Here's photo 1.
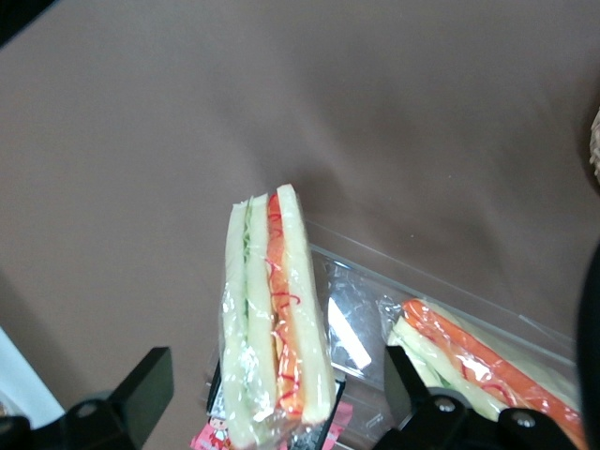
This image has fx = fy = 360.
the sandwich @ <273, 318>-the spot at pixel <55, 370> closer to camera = the sandwich @ <273, 318>
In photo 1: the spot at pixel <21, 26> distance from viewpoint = 40.6cm
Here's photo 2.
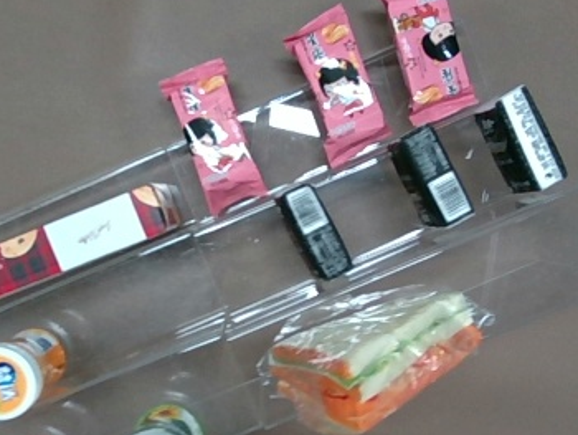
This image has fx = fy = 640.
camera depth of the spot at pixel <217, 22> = 61.4cm
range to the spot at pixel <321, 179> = 61.1cm
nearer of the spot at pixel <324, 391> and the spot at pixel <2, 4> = the spot at pixel <324, 391>
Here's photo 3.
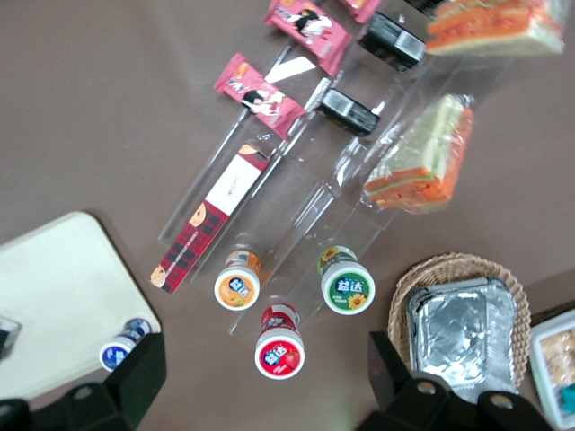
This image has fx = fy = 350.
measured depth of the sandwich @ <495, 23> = 31.3cm
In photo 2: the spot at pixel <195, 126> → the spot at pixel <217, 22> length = 12.8cm
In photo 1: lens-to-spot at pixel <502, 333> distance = 40.7cm
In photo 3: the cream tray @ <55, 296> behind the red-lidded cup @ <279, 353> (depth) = 22.6cm
